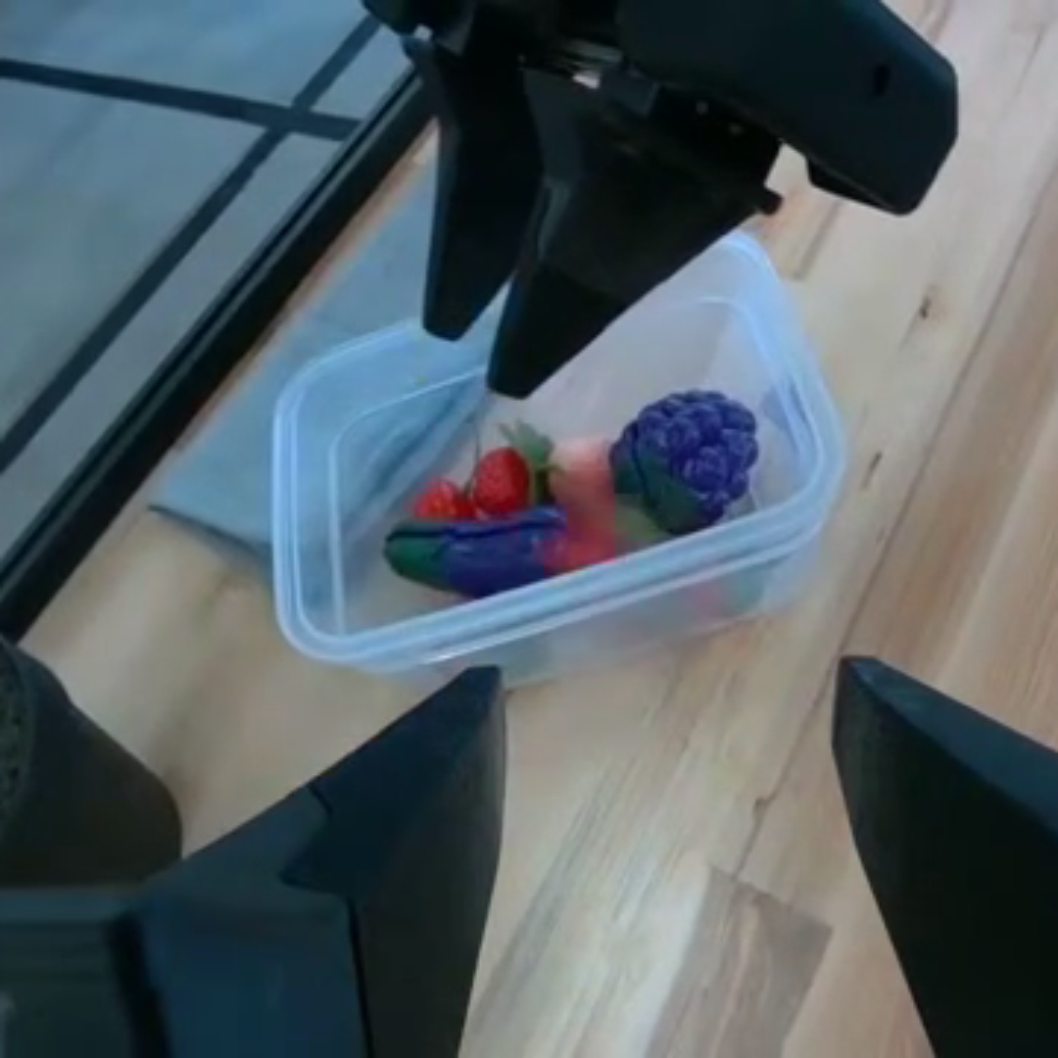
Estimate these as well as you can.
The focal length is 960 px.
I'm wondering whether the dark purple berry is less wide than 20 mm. No
